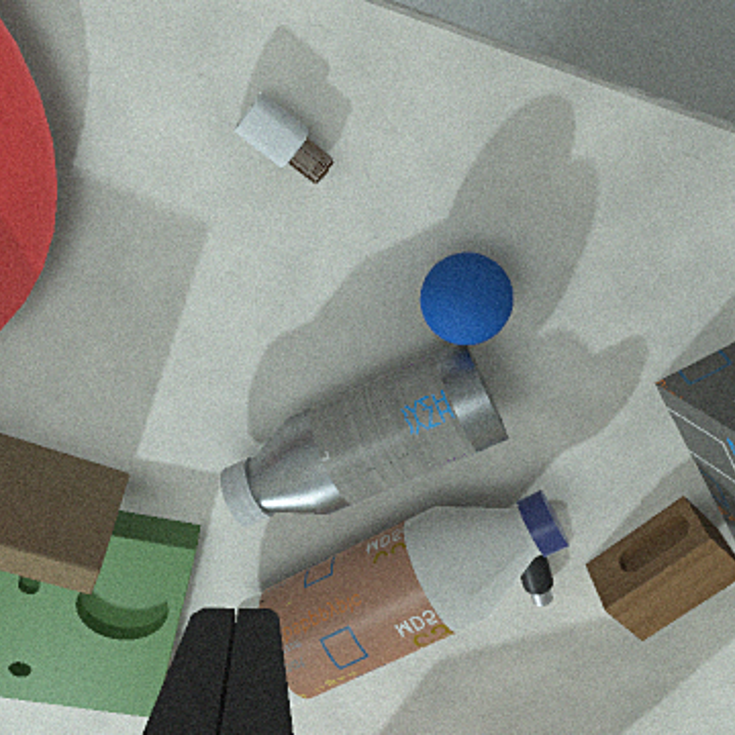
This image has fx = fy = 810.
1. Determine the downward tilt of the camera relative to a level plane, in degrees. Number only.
60
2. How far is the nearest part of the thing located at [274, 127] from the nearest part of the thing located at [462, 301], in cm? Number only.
6.0
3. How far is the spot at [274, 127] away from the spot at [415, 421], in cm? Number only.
13.4
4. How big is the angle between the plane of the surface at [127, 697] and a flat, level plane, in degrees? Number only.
0
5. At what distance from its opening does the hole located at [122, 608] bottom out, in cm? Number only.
0.9
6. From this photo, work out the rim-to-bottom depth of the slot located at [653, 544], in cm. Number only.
0.6
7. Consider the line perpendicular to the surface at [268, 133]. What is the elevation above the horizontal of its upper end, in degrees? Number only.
89
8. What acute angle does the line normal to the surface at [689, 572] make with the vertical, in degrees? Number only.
0
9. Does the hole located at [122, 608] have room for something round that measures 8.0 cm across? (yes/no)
no
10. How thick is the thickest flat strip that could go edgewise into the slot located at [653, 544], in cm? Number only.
1.7
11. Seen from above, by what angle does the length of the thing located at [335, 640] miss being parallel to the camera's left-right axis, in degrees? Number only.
30
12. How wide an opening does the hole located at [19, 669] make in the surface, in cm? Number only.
1.2
